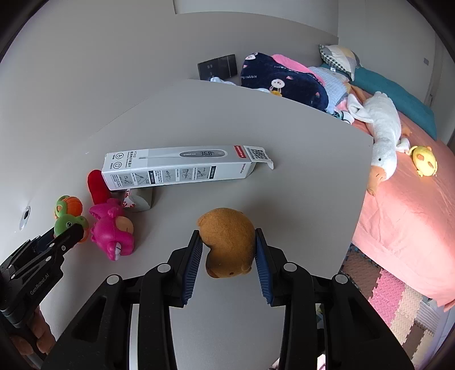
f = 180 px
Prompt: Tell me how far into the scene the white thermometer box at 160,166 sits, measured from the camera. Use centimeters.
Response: 14.0 cm

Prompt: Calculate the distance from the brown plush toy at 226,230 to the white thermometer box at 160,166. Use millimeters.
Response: 81 mm

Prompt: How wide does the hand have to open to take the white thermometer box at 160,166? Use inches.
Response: 1.3 in

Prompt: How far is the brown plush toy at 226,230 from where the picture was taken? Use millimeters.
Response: 103 mm

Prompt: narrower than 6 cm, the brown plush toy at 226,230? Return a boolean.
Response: true

